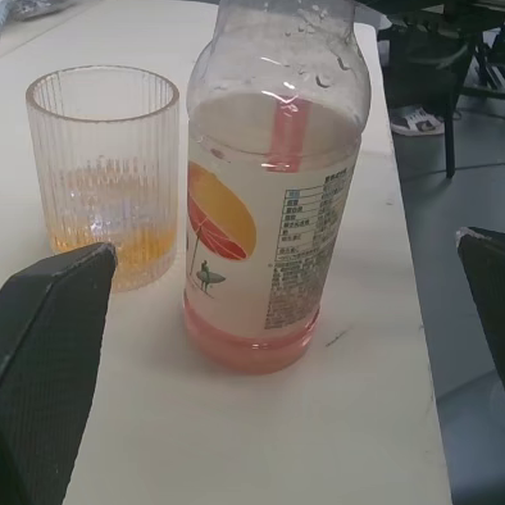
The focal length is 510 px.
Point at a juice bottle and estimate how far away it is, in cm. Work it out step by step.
Position in the image: (268, 206)
Opposite edges: (188, 134), (351, 175)
Apparent size = sqrt((351 - 188)^2 + (175 - 134)^2) = 168 px
Actual size: about 6.1 cm
Depth = focal length * actual size / apparent size = 510 * 6.1 / 168 = 18.5 cm
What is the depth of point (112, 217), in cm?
23.4
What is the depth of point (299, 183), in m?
0.175
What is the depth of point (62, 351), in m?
0.072
